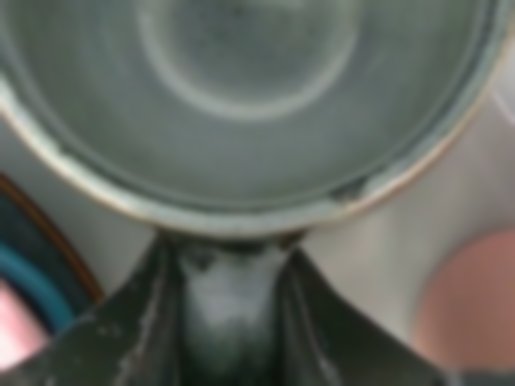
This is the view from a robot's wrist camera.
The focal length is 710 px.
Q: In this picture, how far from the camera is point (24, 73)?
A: Approximately 10.4 cm.
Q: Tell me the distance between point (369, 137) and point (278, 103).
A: Approximately 2.4 cm.
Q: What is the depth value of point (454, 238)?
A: Approximately 19.7 cm.
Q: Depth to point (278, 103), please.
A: Approximately 13.5 cm.
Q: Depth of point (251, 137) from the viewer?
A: Approximately 13.1 cm.
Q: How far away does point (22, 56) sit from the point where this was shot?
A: Approximately 10.6 cm.
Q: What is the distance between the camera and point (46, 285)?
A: Approximately 14.5 cm.
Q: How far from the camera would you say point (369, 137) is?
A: Approximately 11.8 cm.
